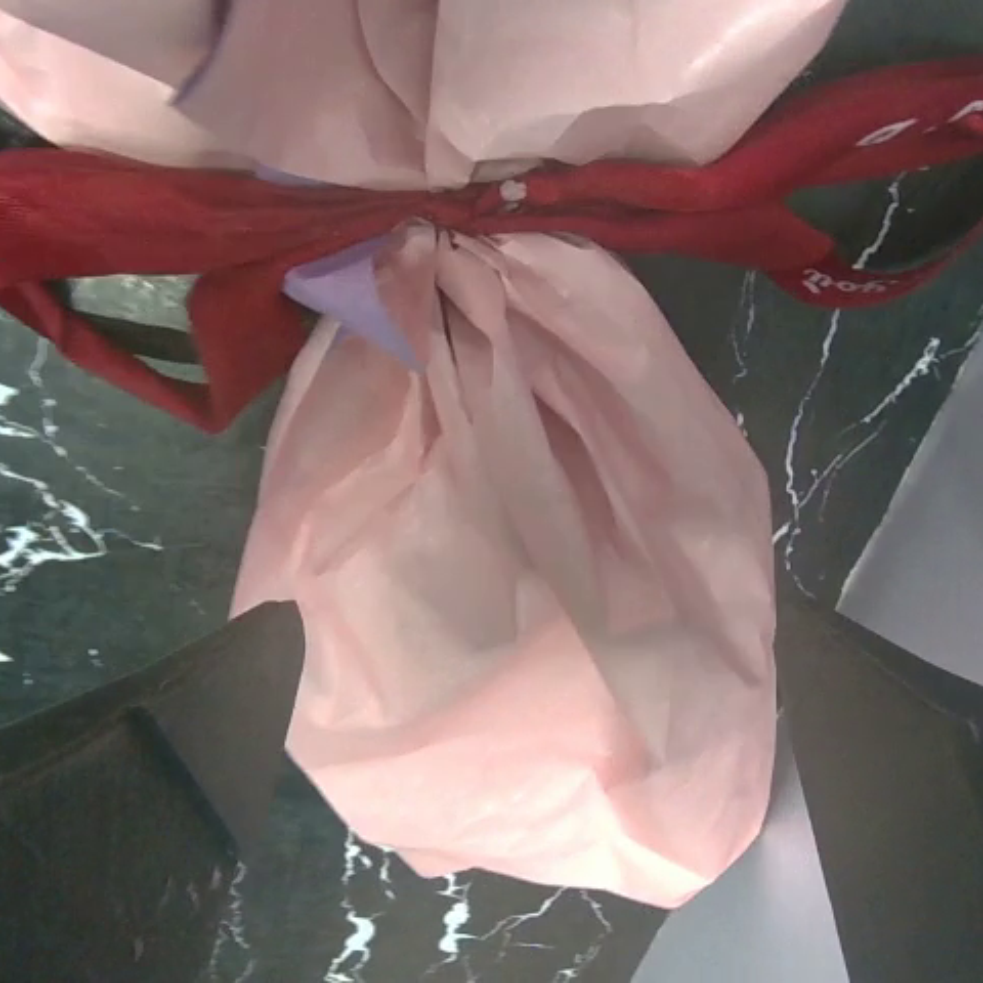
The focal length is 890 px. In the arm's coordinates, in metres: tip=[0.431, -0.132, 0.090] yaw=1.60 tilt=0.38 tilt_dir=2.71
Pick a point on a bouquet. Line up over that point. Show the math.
Bouquet: pixel (519, 472)
Spot straight below the gripper: (494, 577)
Error right in the picture ≈ 0.006 m
Error up in the picture ≈ 0.018 m
Picture right, in the arm's axes = (cos(yaw), sin(yaw)) = (cos(1.60), sin(1.60)) = (-0.029, 1.000)
Picture up, in the arm's axes = (-sin(yaw), cos(yaw)) = (-1.000, -0.029)
Move = error right * picture right + error up * picture up = 0.006 * (-0.029, 1.000) + 0.018 * (-1.000, -0.029) = (-0.018, 0.005) m
Target = tip + move = (0.431, -0.132) + (-0.018, 0.005) = (0.413, -0.127) m
Length of the move = sqrt((-0.018)^2 + 0.005^2) = 0.019 m
Lined up before the move (within 0.02 m)? 0.019 < 0.02, so yes
